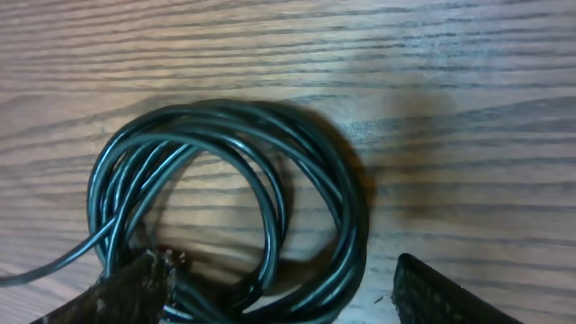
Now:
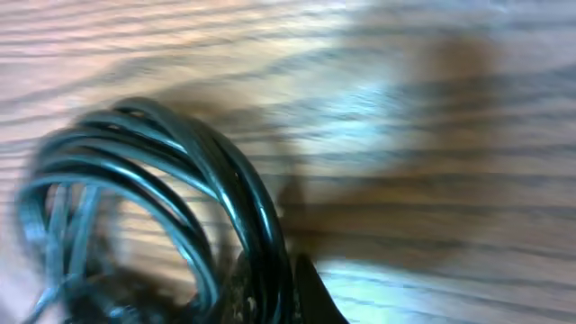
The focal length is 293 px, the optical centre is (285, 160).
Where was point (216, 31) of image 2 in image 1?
[231, 79]
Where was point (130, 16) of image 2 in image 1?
[161, 64]
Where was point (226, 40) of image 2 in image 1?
[239, 86]
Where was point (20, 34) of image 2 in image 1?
[62, 73]
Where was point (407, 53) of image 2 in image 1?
[371, 101]
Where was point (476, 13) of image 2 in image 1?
[416, 77]
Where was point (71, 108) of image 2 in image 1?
[100, 133]
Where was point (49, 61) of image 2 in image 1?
[85, 95]
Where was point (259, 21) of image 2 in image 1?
[265, 73]
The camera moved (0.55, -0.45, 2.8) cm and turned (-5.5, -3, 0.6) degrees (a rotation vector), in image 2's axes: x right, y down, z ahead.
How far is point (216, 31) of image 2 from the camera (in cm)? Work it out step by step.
Same point in image 1: (231, 79)
Lens distortion: small
Corrected for the turn = (231, 79) rotated by (5.5, 3, -0.6) degrees = (244, 49)
Disparity in x = 244 - 216 = 28 px
Pixels from centre = 244 - 285 = -41 px
Depth = (focal length * move right - pixels from centre * move ahead) / disparity = (293 * 0.55 - (-41) * 2.8) / 28 = (161.15 - (-114.8)) / 28 = 275.95 / 28 = 9.9 cm
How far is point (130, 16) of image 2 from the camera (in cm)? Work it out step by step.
Same point in image 1: (161, 64)
Lens distortion: small
Corrected for the turn = (161, 64) rotated by (5.5, 3, -0.6) degrees = (173, 35)
Disparity in x = 173 - 130 = 43 px
Pixels from centre = 173 - 285 = -112 px
Depth = (focal length * move right - pixels from centre * move ahead) / disparity = (293 * 0.55 - (-112) * 2.8) / 43 = (161.15 - (-313.6)) / 43 = 474.75 / 43 = 11.0 cm
